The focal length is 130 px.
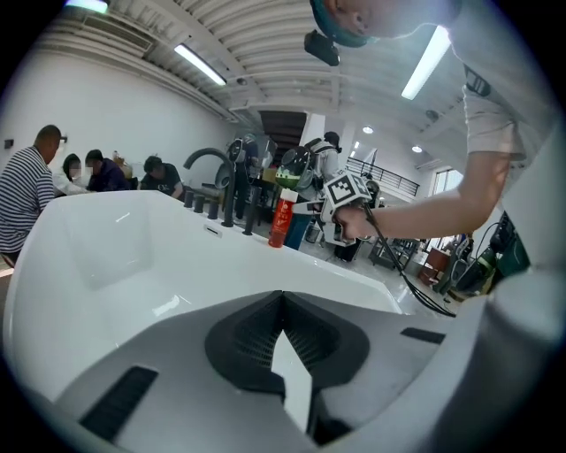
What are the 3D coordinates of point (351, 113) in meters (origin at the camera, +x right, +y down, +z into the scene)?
(1.406, -2.270, 2.069)

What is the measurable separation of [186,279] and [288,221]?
24.39 inches

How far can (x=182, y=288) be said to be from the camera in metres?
0.601

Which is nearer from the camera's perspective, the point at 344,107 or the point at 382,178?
the point at 344,107

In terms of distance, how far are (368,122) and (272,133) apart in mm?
2618

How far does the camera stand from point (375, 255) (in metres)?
2.297

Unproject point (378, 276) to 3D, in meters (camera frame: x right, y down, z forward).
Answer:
(1.615, 0.854, 1.903)

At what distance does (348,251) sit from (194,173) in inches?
171.11

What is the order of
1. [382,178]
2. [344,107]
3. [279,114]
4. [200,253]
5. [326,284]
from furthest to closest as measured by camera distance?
[382,178] → [279,114] → [344,107] → [200,253] → [326,284]

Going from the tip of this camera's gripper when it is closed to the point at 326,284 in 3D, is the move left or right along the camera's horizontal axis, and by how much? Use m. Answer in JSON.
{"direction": "right", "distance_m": 0.153}

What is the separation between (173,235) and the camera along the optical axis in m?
0.600

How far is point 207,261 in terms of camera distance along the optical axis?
0.558 metres

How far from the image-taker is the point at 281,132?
3.434 metres

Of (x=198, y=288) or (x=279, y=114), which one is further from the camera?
(x=279, y=114)

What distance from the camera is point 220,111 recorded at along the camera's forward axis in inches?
114.45

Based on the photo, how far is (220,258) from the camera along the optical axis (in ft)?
1.769

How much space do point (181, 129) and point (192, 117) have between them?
45.7 cm

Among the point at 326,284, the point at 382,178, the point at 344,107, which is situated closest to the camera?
the point at 326,284

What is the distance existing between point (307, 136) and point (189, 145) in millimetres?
3048

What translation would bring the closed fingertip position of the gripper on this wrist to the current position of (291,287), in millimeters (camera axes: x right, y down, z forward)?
(27, 180, 367)

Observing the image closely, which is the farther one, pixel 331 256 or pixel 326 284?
pixel 331 256

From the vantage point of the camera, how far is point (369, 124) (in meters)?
2.053

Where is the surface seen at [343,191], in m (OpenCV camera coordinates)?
(0.137, -0.077, 0.280)

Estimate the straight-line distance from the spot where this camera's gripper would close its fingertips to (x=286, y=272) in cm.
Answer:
38.5

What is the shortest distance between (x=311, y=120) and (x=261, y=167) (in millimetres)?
1622

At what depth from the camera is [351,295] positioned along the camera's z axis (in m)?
0.429

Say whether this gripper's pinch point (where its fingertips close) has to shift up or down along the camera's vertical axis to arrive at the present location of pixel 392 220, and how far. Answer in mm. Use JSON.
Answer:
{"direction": "up", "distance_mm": 64}
